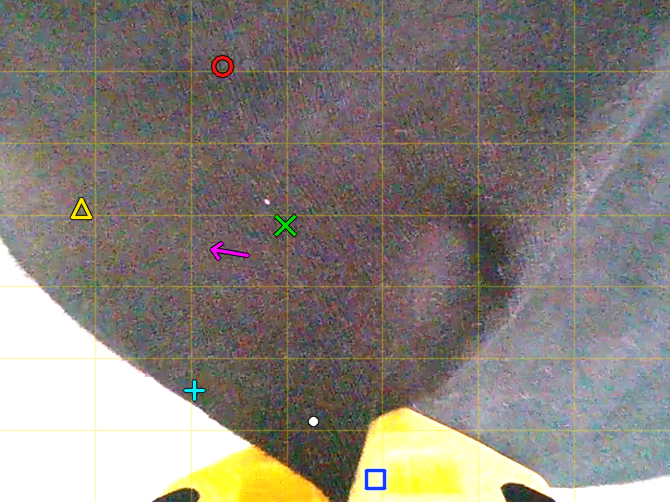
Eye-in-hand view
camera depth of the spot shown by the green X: 8.9 cm
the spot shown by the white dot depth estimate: 8.4 cm
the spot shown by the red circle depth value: 8.1 cm
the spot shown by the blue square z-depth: 6.6 cm
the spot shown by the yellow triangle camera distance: 8.7 cm
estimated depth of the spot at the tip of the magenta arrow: 8.9 cm
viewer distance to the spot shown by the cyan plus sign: 9.6 cm
